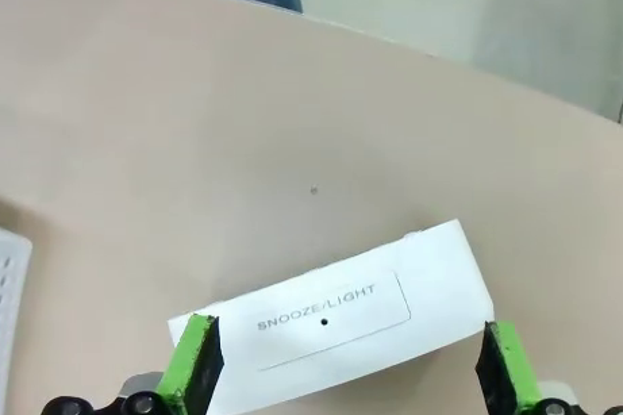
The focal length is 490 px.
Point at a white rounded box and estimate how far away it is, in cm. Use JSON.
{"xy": [334, 321], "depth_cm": 18.4}
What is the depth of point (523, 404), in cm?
9.5
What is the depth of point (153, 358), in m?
0.25
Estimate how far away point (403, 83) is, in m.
0.27
